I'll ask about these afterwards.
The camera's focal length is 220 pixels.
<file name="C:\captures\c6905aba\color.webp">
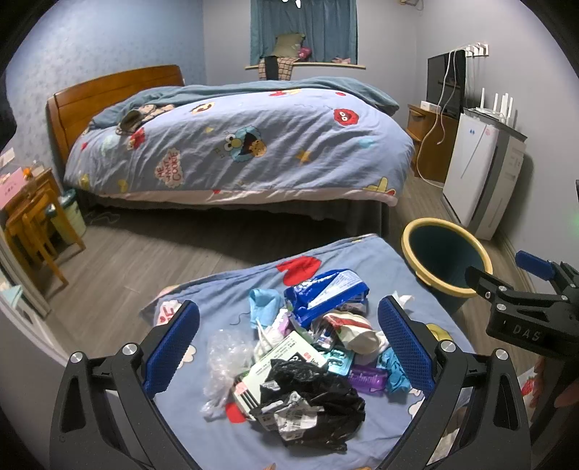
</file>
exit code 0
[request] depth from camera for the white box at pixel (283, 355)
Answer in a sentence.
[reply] It's roughly 27.5 cm from the lens.
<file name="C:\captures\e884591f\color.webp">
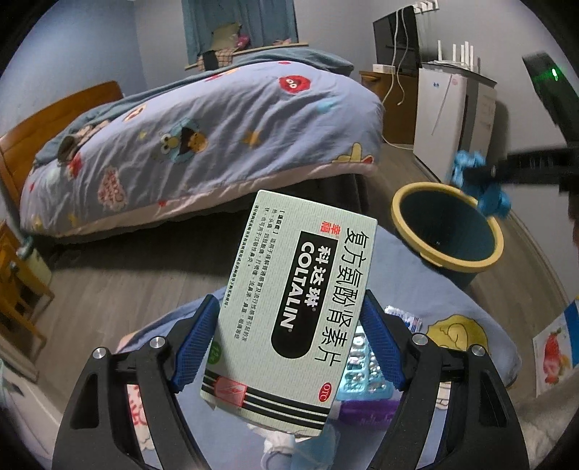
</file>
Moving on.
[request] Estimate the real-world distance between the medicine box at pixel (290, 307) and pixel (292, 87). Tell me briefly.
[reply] ~50.8 cm
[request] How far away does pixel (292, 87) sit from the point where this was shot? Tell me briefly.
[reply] 43.3 cm, roughly.
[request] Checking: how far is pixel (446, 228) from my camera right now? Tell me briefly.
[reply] Somewhere near 47.4 cm.
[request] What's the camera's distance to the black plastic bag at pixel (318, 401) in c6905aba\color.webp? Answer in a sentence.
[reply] The black plastic bag at pixel (318, 401) in c6905aba\color.webp sits about 19.7 cm away.
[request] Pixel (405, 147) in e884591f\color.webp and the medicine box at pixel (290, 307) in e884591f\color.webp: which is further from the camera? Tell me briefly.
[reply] Probably pixel (405, 147) in e884591f\color.webp.
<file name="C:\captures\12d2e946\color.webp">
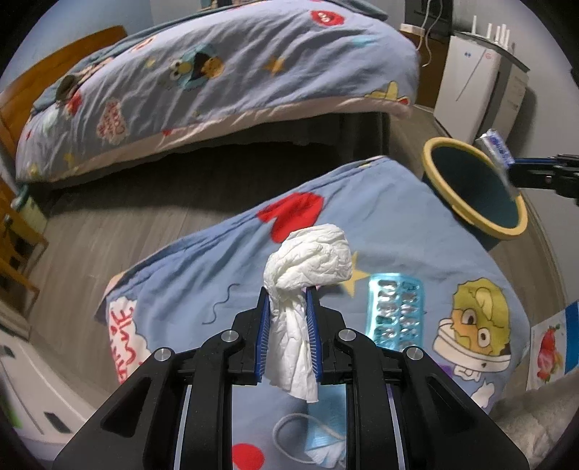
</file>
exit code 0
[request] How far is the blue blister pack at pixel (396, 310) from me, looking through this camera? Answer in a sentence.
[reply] The blue blister pack at pixel (396, 310) sits about 20.8 cm away.
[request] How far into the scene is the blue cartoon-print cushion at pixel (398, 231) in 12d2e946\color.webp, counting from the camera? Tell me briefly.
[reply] Maybe 27.1 cm.
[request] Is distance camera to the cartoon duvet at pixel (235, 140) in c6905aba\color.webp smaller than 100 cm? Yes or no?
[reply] Yes
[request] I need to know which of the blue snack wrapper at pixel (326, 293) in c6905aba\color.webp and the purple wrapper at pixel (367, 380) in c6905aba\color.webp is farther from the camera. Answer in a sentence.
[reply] The farther one is the blue snack wrapper.
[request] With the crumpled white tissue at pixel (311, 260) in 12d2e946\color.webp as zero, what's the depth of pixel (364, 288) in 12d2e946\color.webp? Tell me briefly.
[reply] 12.2 cm behind.
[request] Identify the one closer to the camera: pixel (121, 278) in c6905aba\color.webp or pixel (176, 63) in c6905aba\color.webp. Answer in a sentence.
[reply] Pixel (121, 278) in c6905aba\color.webp is nearer.
